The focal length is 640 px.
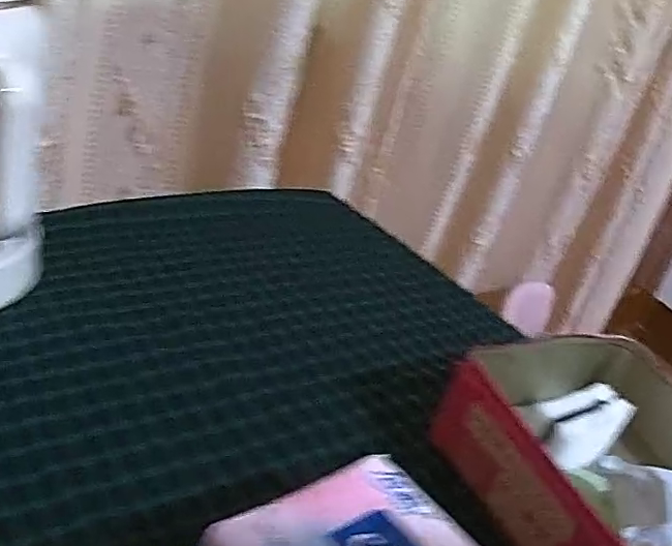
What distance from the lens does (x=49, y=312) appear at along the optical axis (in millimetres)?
365

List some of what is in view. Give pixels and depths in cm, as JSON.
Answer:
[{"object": "green checked table", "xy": [20, 418], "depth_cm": 28.5}]

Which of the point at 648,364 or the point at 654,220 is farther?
the point at 654,220

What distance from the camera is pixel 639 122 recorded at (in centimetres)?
127.7

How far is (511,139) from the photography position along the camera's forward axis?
3.364 ft

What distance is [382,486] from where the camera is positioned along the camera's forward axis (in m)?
0.25

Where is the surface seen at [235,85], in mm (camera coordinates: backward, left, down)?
(-667, 106, -207)

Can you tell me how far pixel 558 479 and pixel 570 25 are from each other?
0.88 metres

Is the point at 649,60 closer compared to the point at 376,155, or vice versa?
the point at 376,155

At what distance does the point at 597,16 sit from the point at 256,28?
28.46 inches

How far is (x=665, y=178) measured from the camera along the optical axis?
1392 millimetres

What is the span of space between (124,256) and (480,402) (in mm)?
272

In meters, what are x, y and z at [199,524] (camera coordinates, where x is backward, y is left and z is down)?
(-0.262, 0.061, 0.110)

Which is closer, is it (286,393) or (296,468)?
(296,468)

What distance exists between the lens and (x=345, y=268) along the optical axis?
523mm

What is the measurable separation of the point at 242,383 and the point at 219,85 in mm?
427

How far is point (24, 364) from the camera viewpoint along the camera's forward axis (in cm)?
31.9

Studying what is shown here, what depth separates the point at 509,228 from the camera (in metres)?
1.16
